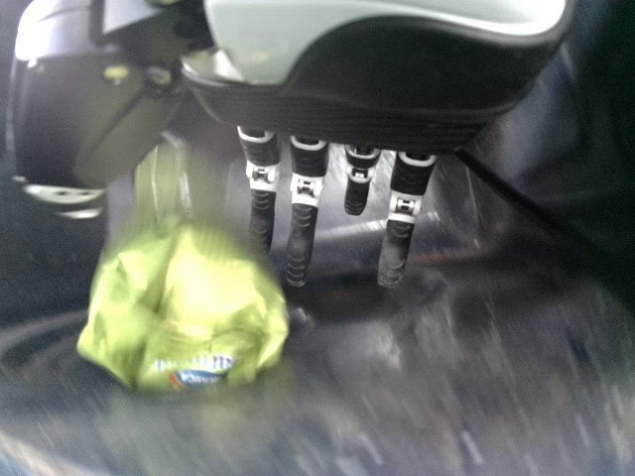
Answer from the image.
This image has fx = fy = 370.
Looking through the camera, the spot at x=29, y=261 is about 8in away.
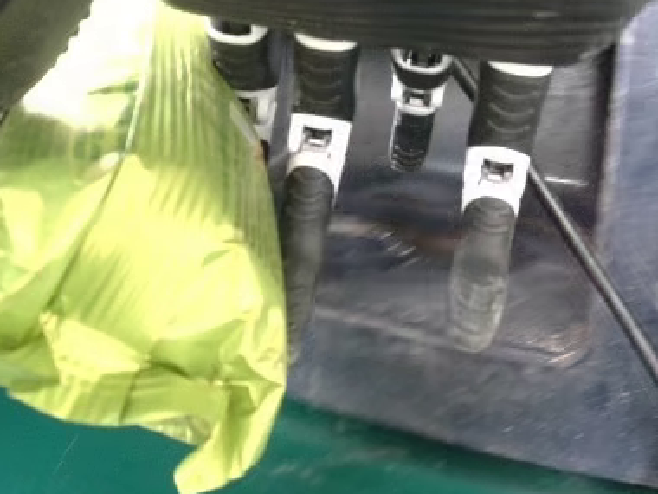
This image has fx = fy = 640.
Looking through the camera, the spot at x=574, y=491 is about 7in away.
